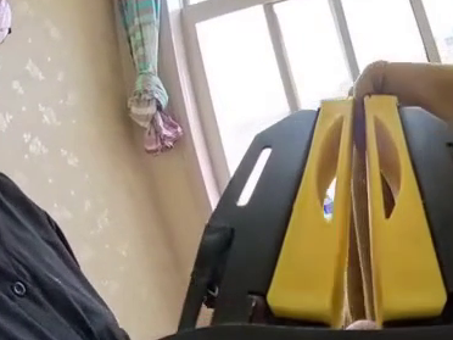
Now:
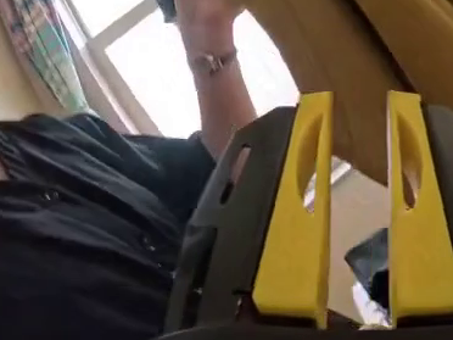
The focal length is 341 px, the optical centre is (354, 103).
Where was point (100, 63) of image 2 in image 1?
[186, 36]
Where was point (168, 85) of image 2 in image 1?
[246, 84]
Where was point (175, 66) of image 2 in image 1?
[259, 68]
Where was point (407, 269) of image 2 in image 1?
moved
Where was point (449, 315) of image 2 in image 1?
on the gripper
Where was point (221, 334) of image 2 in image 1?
on the gripper
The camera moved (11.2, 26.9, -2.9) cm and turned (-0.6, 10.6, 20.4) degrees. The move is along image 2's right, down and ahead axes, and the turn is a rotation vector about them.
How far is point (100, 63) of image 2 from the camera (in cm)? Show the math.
Match in image 1: (186, 36)
Lens distortion: too large to triangulate
Depth by eye ≈ 179.1 cm
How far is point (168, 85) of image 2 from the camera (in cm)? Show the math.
Match in image 1: (246, 84)
Lens distortion: too large to triangulate
Depth by eye ≈ 187.0 cm
